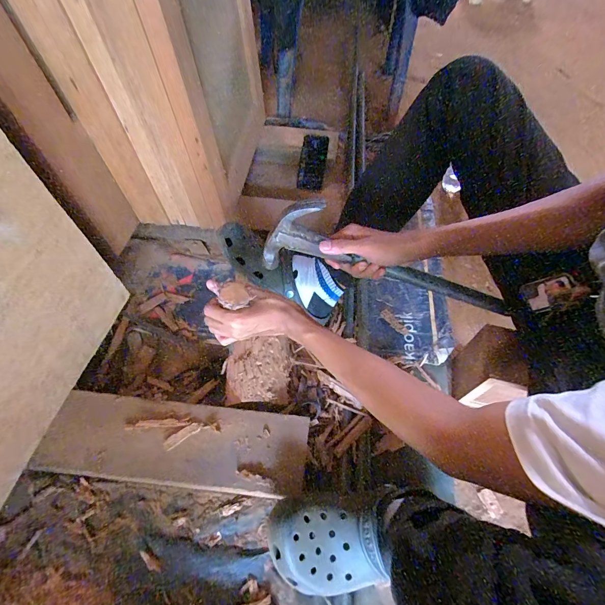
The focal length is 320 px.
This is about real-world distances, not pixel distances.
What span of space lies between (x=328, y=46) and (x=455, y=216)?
0.70 m

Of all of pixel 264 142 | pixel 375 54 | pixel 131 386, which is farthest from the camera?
pixel 375 54

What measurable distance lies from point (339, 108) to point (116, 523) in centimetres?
136.0

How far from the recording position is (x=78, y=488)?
19.80 inches

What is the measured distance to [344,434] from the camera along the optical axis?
548mm

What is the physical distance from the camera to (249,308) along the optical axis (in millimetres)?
438

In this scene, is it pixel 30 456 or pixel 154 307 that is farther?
pixel 154 307

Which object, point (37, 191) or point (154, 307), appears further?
point (154, 307)

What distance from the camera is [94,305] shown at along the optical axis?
54.9cm

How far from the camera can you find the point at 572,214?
364mm

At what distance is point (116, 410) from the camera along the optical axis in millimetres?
517

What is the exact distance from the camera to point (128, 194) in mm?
707

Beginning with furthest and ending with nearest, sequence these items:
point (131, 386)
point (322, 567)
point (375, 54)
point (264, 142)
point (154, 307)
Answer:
1. point (375, 54)
2. point (264, 142)
3. point (154, 307)
4. point (131, 386)
5. point (322, 567)

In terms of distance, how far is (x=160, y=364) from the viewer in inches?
24.92

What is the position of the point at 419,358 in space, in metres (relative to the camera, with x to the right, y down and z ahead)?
(0.242, 0.115, 0.664)

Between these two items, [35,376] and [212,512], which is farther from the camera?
[212,512]

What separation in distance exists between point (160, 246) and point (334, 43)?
0.87 meters

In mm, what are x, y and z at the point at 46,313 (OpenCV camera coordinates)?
(-365, 16, 460)

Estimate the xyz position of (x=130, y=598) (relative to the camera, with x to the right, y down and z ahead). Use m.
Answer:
(-0.233, 0.402, 0.437)

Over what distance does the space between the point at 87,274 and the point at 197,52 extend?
26.19 inches

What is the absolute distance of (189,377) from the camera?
62.1 cm

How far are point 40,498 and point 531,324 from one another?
759 millimetres

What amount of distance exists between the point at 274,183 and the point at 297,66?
0.50 meters
